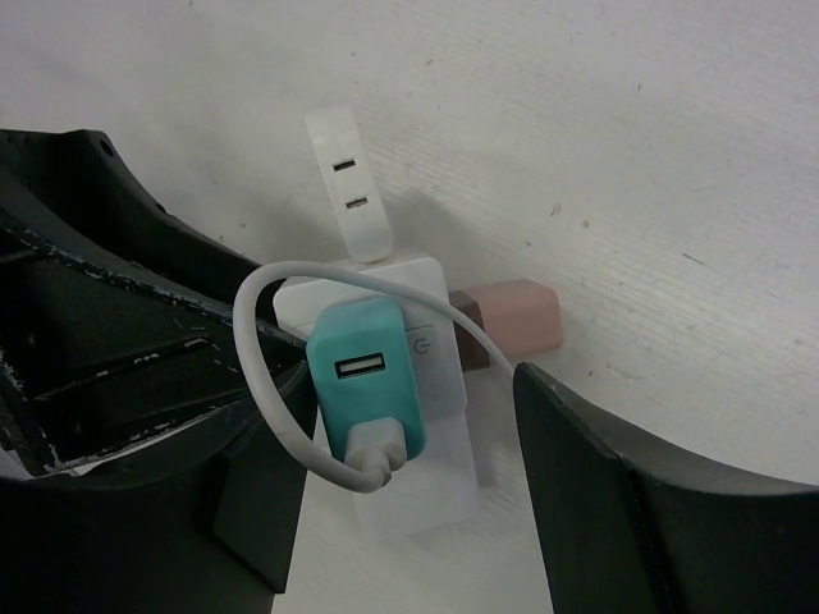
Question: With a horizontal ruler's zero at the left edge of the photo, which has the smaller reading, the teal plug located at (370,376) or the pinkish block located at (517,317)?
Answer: the teal plug

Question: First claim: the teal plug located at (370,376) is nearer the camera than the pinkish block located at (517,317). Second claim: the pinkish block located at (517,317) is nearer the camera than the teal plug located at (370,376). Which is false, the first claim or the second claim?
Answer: the second claim

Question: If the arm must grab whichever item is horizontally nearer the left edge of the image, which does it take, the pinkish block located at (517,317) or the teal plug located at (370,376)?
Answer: the teal plug

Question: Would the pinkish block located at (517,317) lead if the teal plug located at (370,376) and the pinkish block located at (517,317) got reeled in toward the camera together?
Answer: no

